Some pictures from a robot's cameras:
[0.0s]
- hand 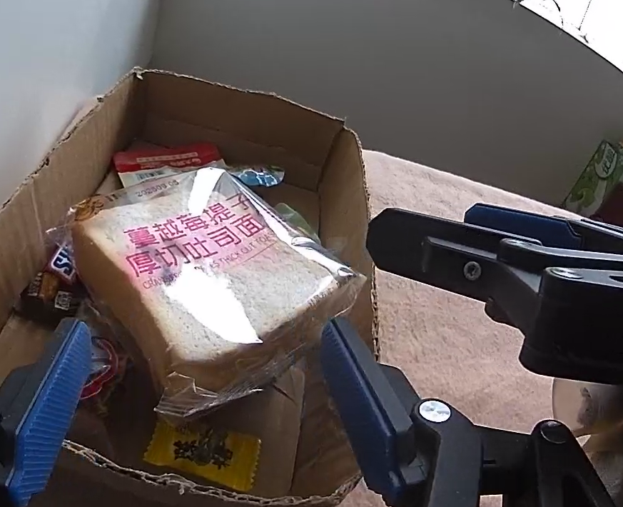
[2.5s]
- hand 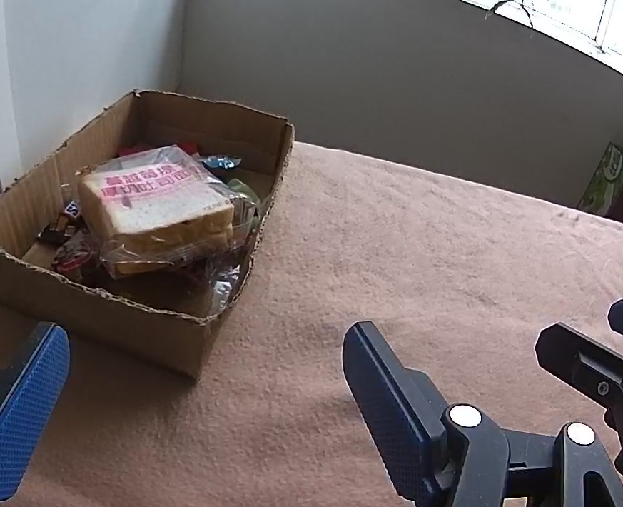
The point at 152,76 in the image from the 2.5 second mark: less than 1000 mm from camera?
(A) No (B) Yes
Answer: (B) Yes
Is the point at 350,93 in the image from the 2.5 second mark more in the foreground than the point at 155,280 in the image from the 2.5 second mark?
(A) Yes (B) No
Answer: (B) No
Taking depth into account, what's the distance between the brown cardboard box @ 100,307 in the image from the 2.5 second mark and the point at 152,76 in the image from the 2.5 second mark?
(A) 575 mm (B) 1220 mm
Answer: (A) 575 mm
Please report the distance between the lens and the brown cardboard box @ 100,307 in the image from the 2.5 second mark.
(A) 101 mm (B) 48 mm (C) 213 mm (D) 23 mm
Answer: (C) 213 mm
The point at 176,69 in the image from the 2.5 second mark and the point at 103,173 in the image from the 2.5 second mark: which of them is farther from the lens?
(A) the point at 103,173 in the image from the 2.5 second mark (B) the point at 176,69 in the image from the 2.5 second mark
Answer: (B) the point at 176,69 in the image from the 2.5 second mark
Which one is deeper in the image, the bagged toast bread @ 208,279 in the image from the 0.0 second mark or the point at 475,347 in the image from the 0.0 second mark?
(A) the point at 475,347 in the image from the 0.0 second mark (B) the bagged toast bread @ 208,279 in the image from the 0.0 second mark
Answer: (A) the point at 475,347 in the image from the 0.0 second mark
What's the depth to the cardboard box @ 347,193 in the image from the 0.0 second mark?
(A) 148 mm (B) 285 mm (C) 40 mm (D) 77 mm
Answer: (B) 285 mm
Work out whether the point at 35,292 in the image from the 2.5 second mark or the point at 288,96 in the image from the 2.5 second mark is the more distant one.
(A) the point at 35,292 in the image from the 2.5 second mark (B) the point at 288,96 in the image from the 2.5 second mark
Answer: (B) the point at 288,96 in the image from the 2.5 second mark
